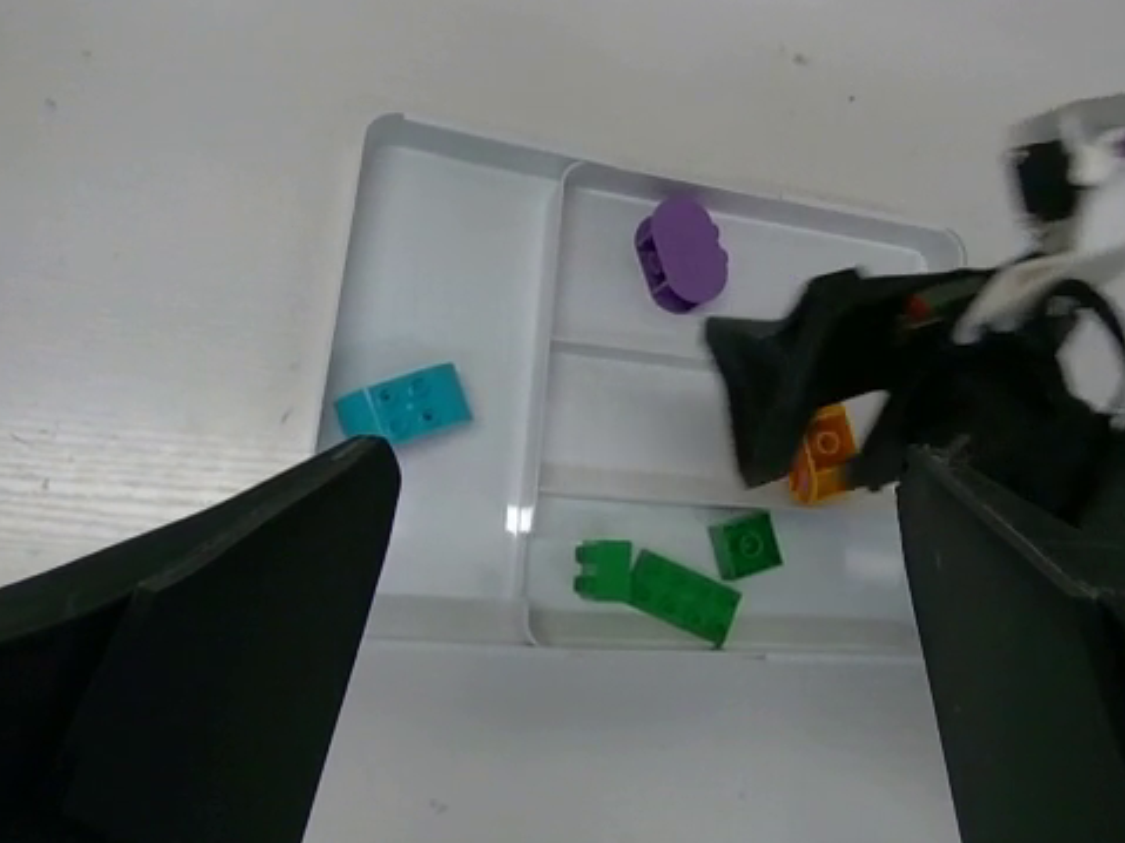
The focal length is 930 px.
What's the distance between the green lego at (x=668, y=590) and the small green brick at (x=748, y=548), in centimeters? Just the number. 5.3
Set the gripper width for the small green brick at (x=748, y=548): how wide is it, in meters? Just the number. 0.038
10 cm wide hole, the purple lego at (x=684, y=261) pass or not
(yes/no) Yes
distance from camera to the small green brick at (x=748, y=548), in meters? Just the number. 0.529
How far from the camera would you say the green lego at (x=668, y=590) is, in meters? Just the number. 0.510
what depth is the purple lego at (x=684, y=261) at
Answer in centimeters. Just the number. 52.7
